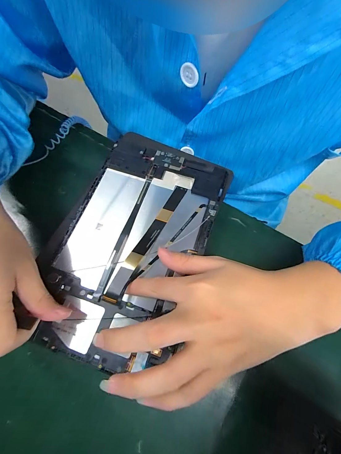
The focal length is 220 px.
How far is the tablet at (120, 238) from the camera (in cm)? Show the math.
Edge pixels: (159, 143), (88, 362)
Real size ≈ 24.9 cm
Size in the image = √((159 - 88)² + (362 - 143)²) = 230 px
Depth = focal length × real size / size in the image = 220 × 24.9 / 230 = 23.8 cm
